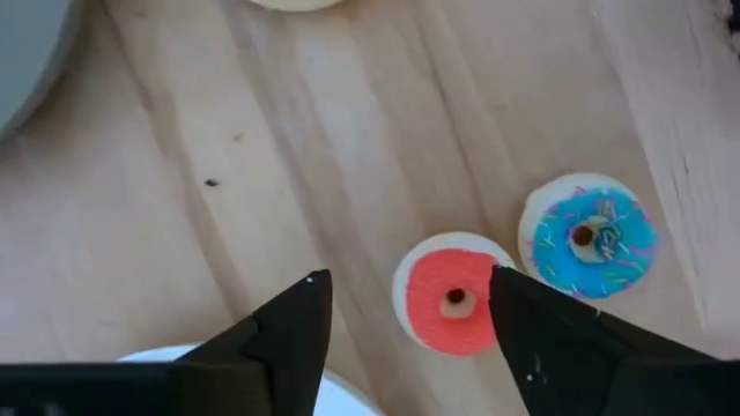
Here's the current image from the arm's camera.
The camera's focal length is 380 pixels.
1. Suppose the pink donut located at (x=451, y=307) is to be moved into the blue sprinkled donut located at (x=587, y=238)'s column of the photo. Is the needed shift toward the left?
no
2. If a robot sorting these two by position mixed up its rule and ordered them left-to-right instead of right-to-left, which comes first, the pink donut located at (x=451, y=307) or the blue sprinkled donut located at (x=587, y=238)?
the pink donut
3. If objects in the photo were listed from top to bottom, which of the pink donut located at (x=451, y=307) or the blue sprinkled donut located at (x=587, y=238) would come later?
the pink donut
